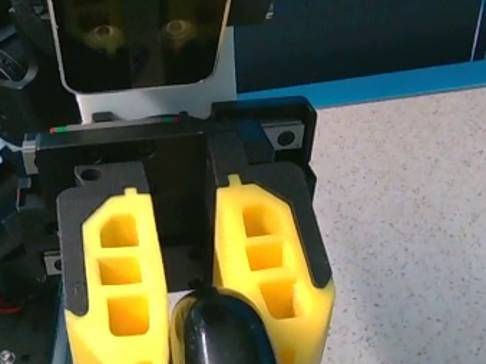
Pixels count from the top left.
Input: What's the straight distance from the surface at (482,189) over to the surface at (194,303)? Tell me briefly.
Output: Roughly 54.5 centimetres.
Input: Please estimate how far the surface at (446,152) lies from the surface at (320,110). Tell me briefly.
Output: Roughly 16.0 centimetres in a straight line.
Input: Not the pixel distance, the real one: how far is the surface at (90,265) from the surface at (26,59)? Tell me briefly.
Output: Somewhere around 15.9 centimetres.
